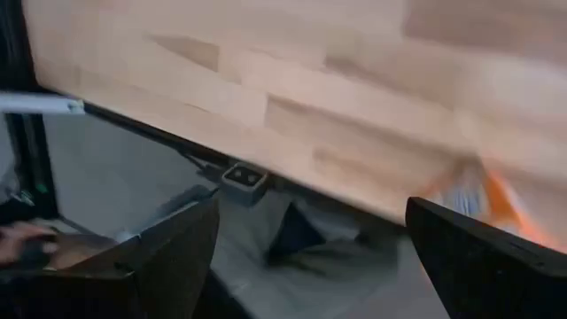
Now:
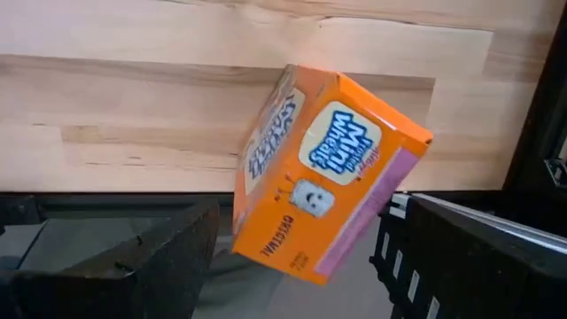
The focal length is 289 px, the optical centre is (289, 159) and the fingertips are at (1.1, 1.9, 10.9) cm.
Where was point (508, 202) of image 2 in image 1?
out of view
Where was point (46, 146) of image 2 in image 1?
[301, 154]
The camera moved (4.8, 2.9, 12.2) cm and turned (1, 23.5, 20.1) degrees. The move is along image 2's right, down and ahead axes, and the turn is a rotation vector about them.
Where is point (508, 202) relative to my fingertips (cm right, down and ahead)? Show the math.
Same point in image 1: out of view, so can't triangulate
Depth by eye ≈ 25.4 cm
Right of the camera ≈ 19.5 cm
Down from the camera ≈ 3.8 cm
From the fingertips = (right, down, depth) - fingertips = (19.5, 3.8, 25.4) - (1.1, 1.9, 10.9) = (18.4, 1.9, 14.5) cm
Would closing now pinch that exact spot? no
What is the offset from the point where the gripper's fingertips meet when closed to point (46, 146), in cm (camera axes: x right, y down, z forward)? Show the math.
Same point in image 1: (301, 154)
Lens distortion: small
Corrected for the turn = (301, 154) rotated by (-1, -23.5, -20.1) degrees = (178, 177)
Disparity in x = 178 - 46 = 132 px
Pixels from centre = 178 - 289 = -111 px
Depth = (focal length · move right - pixels from centre · move ahead) / disparity = (289 · 4.8 - (-111) · 12.2) / 132 = (1387.2 - (-1354.2)) / 132 = 2741.4 / 132 = 20.8 cm
Right of the camera ≈ -17.7 cm
Down from the camera ≈ -0.9 cm
From the fingertips = (right, down, depth) - fingertips = (-17.7, -0.9, 20.8) - (1.1, 1.9, 10.9) = (-18.8, -2.8, 9.9) cm
Would closing now pinch that exact spot? no
